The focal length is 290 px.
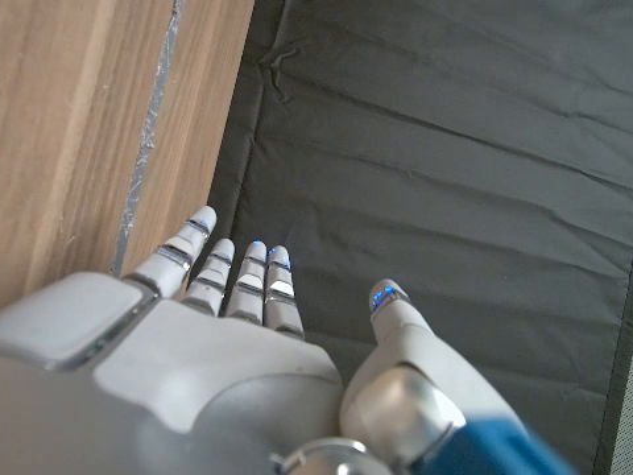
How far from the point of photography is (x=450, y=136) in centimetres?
56.8

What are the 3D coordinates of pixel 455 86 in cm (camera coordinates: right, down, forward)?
(25.0, -25.4, 57.5)

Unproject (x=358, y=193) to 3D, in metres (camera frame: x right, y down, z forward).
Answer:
(0.070, -0.071, 0.531)

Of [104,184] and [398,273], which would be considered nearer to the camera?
[104,184]

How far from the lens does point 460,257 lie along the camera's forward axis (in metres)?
0.559

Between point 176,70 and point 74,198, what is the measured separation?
0.154 m

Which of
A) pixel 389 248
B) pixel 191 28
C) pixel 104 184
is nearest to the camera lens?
pixel 104 184

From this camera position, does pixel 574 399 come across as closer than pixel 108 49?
No

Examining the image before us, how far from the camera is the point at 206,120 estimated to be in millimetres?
378

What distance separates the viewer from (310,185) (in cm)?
51.6

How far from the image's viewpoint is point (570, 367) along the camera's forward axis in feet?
1.937

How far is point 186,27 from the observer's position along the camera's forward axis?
0.851 ft

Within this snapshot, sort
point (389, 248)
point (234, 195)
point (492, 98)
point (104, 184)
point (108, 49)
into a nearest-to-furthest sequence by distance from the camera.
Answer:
point (108, 49)
point (104, 184)
point (234, 195)
point (389, 248)
point (492, 98)

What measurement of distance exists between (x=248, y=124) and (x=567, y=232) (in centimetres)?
61.8

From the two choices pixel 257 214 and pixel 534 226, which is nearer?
pixel 257 214

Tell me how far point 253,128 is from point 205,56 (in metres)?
0.182

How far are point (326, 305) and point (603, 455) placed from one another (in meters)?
0.592

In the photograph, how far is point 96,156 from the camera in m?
0.171

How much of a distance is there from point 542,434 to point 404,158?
53.3 cm

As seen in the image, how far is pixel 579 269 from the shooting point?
1.977ft

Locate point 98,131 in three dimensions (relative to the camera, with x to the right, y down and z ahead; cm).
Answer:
(-13.2, -5.9, 16.8)

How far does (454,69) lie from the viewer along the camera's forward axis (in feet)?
1.890

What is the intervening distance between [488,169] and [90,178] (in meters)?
0.613
